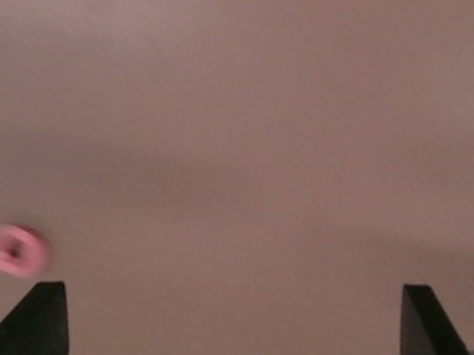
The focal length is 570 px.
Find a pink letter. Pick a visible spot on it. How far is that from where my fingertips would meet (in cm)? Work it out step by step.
Where the fingertips would meet: pixel (233, 315), depth: about 16.4 cm
Pink letter: pixel (13, 250), depth: about 37.8 cm
Forward = object depth - fingertip depth = 37.8 - 16.4 = 21.4 cm
Right of the fingertips: about -16.1 cm
Down from the fingertips: about 3.8 cm
Total distance = sqrt(forward^2 + right^2 + down^2) = sqrt(21.4^2 + (-16.1)^2 + 3.8^2) = 27.0 cm
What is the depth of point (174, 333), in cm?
36.9
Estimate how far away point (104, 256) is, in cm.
37.3
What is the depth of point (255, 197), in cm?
35.9
